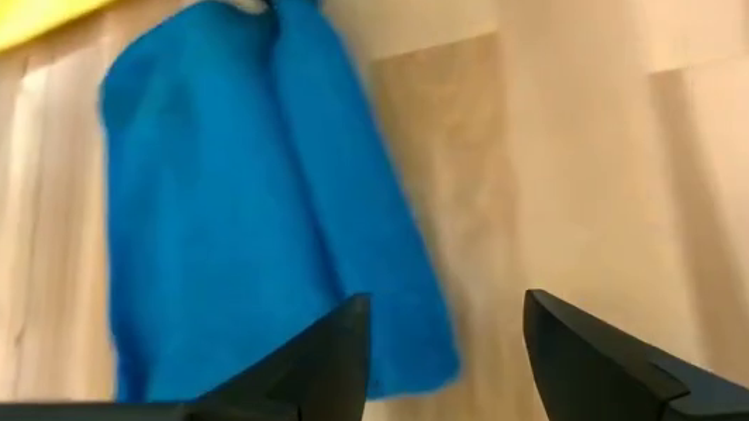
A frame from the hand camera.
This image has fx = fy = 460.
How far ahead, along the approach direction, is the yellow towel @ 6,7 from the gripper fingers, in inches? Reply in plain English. Looking down the gripper's axis, the fingertips are behind the yellow towel @ 6,7 by 6.2 in.
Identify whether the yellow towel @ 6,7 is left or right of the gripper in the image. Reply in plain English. With the gripper as reference, the yellow towel @ 6,7 sits to the left.
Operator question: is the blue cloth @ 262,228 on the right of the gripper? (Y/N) N
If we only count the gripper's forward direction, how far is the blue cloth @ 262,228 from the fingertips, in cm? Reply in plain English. Measured along the approach axis, the fingertips are short of the blue cloth @ 262,228 by 5.4 cm.
